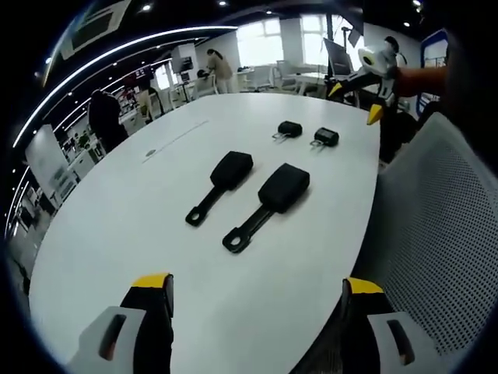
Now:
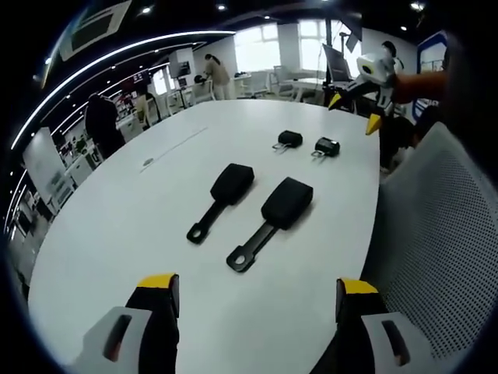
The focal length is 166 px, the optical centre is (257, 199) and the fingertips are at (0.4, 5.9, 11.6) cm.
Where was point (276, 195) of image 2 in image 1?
[273, 180]
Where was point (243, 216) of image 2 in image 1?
[241, 200]
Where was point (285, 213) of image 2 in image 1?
[281, 198]
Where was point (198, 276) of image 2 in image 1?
[194, 258]
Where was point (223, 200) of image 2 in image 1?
[222, 185]
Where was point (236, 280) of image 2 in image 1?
[231, 262]
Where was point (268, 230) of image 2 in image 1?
[264, 213]
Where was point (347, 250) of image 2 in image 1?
[343, 236]
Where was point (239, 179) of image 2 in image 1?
[238, 166]
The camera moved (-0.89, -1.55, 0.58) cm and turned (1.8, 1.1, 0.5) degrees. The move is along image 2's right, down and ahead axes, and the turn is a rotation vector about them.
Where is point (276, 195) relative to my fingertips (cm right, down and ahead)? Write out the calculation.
Match in image 1: (273, 180)
Lens distortion: small
With the camera's turn undone = (273, 180) rotated by (-1.8, -1.1, -0.5) degrees = (270, 185)
Disparity in y = 185 − 195 = -10 px
Pixels from centre = 185 − 199 = -14 px
Depth = (focal length × move down − pixels from centre × move ahead) ÷ disparity = (166 × (-1.55) − (-14) × 0.58) ÷ (-10) = (-257.3 − (-8.12)) ÷ (-10) = -249.18 ÷ (-10) = 24.9 cm
Right of the camera = (x − centre x) × depth ÷ focal length = (276 − 257) × 24.9 ÷ 166 = 2.8 cm
Down from the camera = (y − centre y) × depth ÷ focal length = (195 − 199) × 24.9 ÷ 166 = -0.6 cm
From the fingertips = (right, down, depth) − fingertips = (2.8, -0.6, 24.9) − (0.4, 5.9, 11.6) = (2.4, -6.5, 13.3) cm
Between the fingers? no
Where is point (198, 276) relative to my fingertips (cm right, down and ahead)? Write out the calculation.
Match in image 1: (194, 258)
Lens distortion: too large to triangulate
Estimated depth ≈ 19.4 cm
Right of the camera ≈ -8.0 cm
Down from the camera ≈ 10.2 cm
From the fingertips = (right, down, depth) − fingertips = (-8.0, 10.2, 19.4) − (0.4, 5.9, 11.6) = (-8.4, 4.3, 7.8) cm
Between the fingers? no
